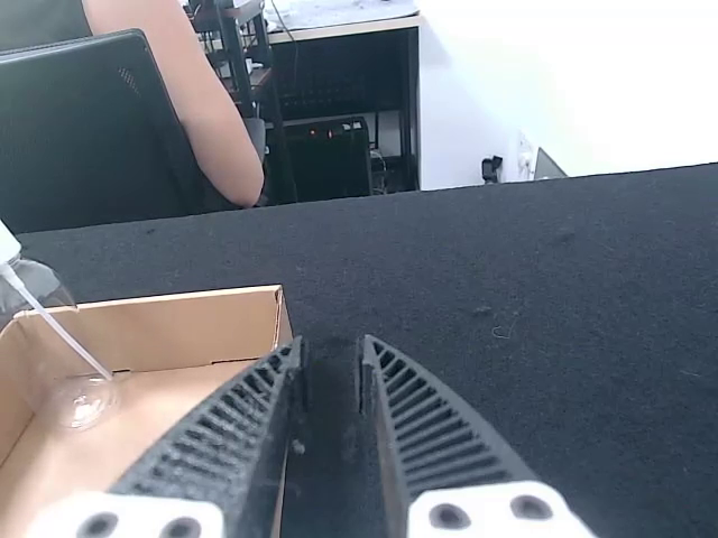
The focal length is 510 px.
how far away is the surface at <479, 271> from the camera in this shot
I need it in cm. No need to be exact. 32 cm
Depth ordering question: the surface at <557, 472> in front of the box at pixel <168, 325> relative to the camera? Yep
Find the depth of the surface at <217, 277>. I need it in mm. 358 mm
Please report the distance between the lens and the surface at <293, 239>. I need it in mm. 378 mm
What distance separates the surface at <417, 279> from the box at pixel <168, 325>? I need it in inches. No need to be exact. 6 in
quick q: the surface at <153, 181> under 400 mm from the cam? Nope
